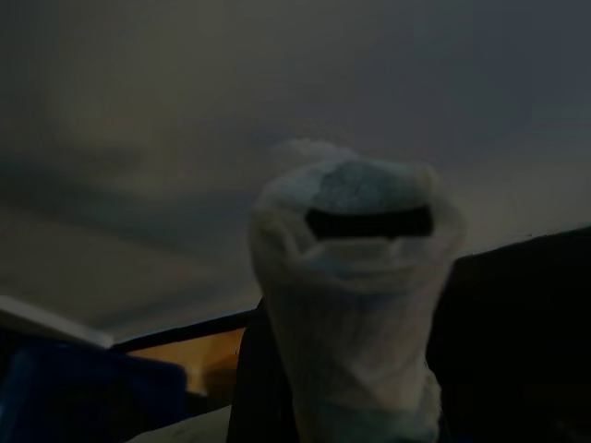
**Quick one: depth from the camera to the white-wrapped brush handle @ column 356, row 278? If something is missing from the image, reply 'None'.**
7.0 cm.

